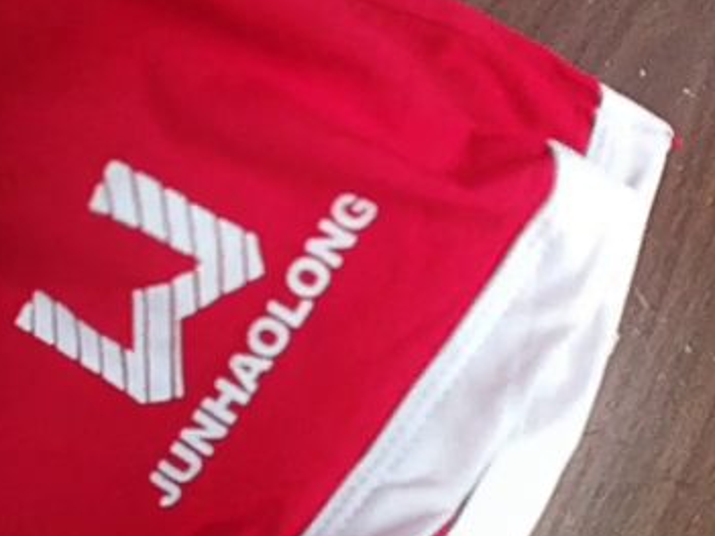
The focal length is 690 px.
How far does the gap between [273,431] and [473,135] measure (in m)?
0.08

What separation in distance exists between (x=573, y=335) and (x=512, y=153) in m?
0.04

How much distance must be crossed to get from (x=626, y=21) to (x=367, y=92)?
9.2cm

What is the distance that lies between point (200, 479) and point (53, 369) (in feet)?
0.11

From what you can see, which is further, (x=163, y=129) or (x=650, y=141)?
(x=650, y=141)

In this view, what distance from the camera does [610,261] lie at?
0.15 meters

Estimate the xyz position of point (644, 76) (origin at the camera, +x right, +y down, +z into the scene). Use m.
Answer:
(0.081, -0.056, 0.179)

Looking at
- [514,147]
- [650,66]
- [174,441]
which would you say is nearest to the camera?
[174,441]

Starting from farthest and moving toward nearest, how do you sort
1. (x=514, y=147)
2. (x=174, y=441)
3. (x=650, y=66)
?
(x=650, y=66), (x=514, y=147), (x=174, y=441)

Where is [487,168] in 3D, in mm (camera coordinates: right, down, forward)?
(29, -22, 148)

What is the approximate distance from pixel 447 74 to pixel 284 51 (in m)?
0.04

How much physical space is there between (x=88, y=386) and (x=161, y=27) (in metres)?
0.07

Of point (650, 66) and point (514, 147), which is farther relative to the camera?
point (650, 66)

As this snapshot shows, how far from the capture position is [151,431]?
119mm

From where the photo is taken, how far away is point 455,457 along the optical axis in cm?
13.2

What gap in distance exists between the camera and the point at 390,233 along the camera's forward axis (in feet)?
0.45

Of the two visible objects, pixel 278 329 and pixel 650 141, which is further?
pixel 650 141

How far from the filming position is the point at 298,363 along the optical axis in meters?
0.13

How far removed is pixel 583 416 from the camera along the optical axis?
14.8 cm

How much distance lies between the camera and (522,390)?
139 millimetres

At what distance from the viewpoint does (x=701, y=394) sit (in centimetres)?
16.5

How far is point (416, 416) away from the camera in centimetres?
13.2

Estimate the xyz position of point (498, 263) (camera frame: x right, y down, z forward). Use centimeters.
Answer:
(3.0, -0.1, 14.3)
